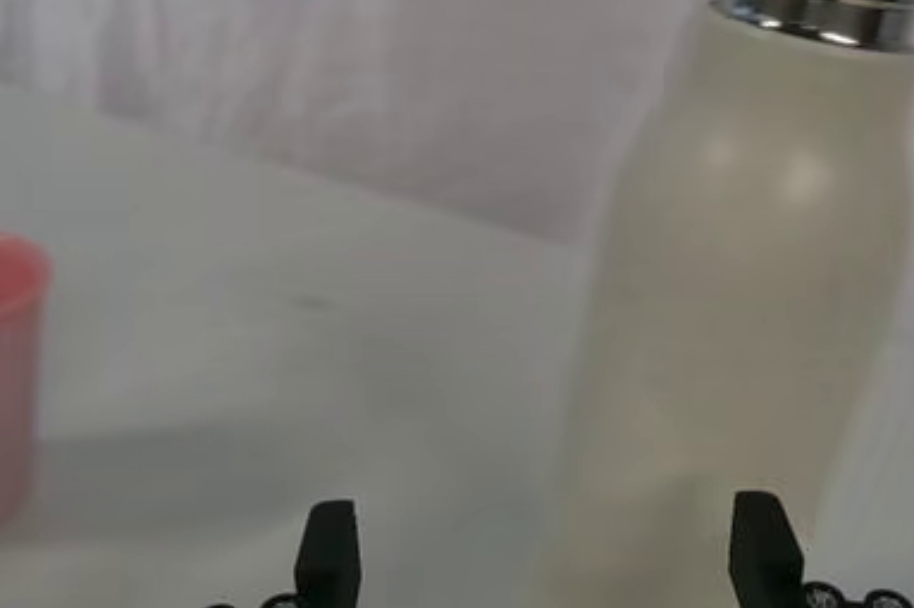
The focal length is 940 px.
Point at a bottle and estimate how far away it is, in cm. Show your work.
Location: (757, 213)
Edges: (590, 299), (871, 355)
Span in pixels = √((871 - 590)² + (355 - 299)²) = 287 px
Real span ≈ 6.2 cm
Distance = focal length · real span / span in pixels = 940 · 6.2 / 287 = 20.3 cm
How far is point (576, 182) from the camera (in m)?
0.644
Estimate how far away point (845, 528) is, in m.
0.374
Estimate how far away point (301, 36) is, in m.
0.681
